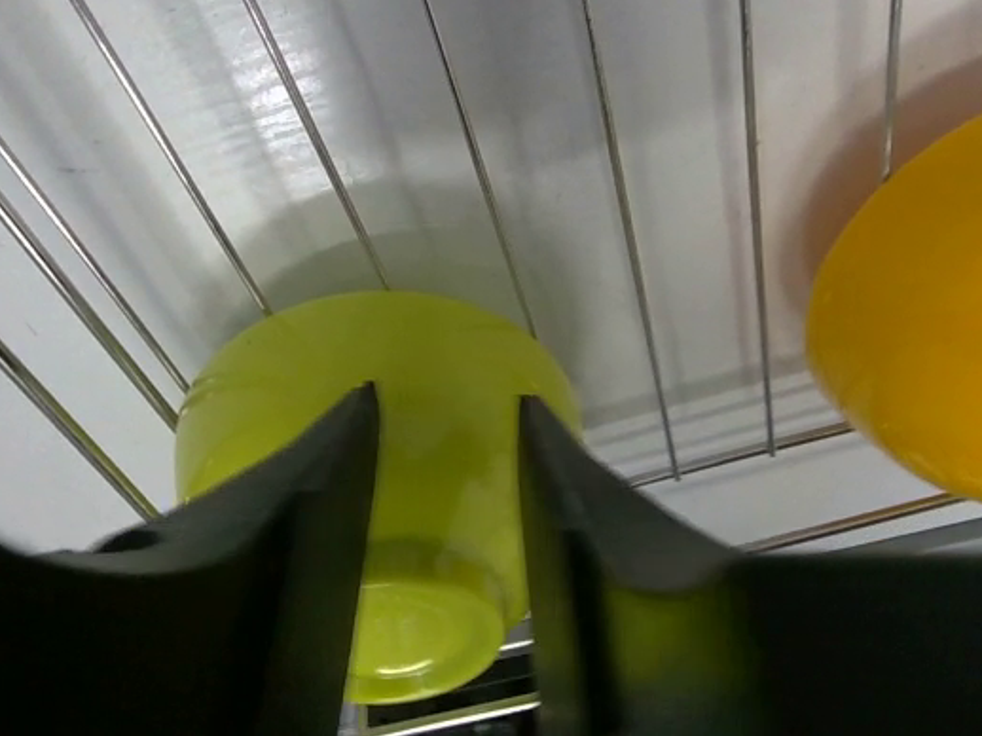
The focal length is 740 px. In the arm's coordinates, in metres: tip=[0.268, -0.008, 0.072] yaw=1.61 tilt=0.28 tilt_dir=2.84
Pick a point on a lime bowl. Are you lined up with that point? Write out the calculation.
Lime bowl: at (425, 344)
Where the gripper would land: (442, 331)
Error right in the image ≈ -0.003 m
Error up in the image ≈ -0.002 m
Image right, in the arm's axes = (cos(yaw), sin(yaw)) = (cos(1.61), sin(1.61)) = (-0.039, 0.999)
Image up, in the arm's axes = (-sin(yaw), cos(yaw)) = (-0.999, -0.039)
Move = error right × image right + error up × image up = -0.003 × (-0.039, 0.999) + (-0.002) × (-0.999, -0.039) = (0.002, -0.003) m
Target = tip + move = (0.268, -0.008) + (0.002, -0.003) = (0.270, -0.011) m
Length of the move = √(0.002² + (-0.003)²) = 0.004 m
Lined up (within 0.02 m)? 0.004 < 0.02, so yes
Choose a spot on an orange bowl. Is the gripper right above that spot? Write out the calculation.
Orange bowl: at (954, 336)
Where the gripper would land: (442, 331)
Error right in the image ≈ 0.107 m
Error up in the image ≈ 0.008 m
Image right, in the arm's axes = (cos(yaw), sin(yaw)) = (cos(1.61), sin(1.61)) = (-0.039, 0.999)
Image up, in the arm's axes = (-sin(yaw), cos(yaw)) = (-0.999, -0.039)
Move = error right × image right + error up × image up = 0.107 × (-0.039, 0.999) + 0.008 × (-0.999, -0.039) = (-0.012, 0.107) m
Target = tip + move = (0.268, -0.008) + (-0.012, 0.107) = (0.256, 0.099) m
Length of the move = √((-0.012)² + 0.107²) = 0.108 m
Lined up (within 0.02 m)? 0.108 ≥ 0.02, so no
